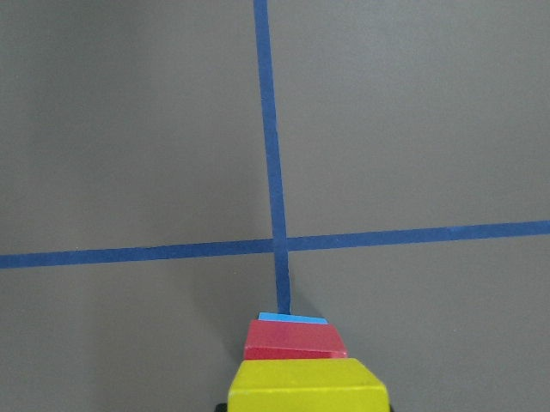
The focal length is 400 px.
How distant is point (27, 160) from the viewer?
0.294 m

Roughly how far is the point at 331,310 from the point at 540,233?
0.159 metres

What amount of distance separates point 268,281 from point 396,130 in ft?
0.471

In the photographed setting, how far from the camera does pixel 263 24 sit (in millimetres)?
291

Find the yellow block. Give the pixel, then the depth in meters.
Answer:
(308, 386), 0.146 meters

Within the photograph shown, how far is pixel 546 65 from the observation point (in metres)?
0.286

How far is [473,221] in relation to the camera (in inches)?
11.25

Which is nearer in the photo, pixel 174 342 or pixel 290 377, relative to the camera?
pixel 290 377

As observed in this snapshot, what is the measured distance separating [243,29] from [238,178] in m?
0.109

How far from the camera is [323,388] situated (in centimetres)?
14.6

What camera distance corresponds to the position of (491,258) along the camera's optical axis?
285 mm

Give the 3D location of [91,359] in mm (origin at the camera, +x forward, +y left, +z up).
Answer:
(291, 134, -111)

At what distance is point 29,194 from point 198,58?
159mm

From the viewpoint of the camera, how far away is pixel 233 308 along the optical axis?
0.947 feet

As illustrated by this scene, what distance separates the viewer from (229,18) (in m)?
0.292

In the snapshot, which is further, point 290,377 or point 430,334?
point 430,334

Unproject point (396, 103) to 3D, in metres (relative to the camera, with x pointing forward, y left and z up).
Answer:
(0.288, -0.088, 0.075)
